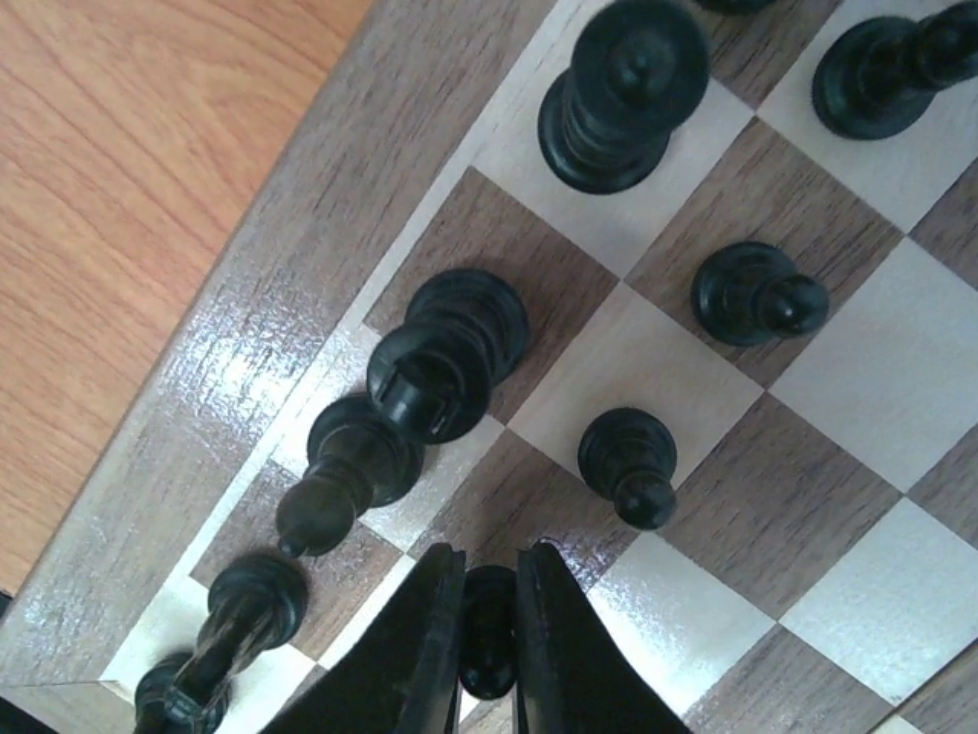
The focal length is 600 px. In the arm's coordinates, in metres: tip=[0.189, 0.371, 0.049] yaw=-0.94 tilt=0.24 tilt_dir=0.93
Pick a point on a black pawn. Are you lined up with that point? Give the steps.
Black pawn: pixel (627, 451)
Where the gripper would land: (496, 578)
Gap right in the picture ≈ 0.019 m
Gap up in the picture ≈ 0.022 m
Picture right, in the arm's axes = (cos(yaw), sin(yaw)) = (cos(-0.94), sin(-0.94)) = (0.590, -0.808)
Picture up, in the arm's axes = (-sin(yaw), cos(yaw)) = (0.808, 0.590)
Move = gap right · picture right + gap up · picture up = 0.019 · (0.590, -0.808) + 0.022 · (0.808, 0.590) = (0.029, -0.002) m
Target = tip + move = (0.189, 0.371) + (0.029, -0.002) = (0.218, 0.369) m
Length of the move = √(0.029² + (-0.002)²) = 0.029 m
Lined up (within 0.02 m)? 0.029 ≥ 0.02, so no
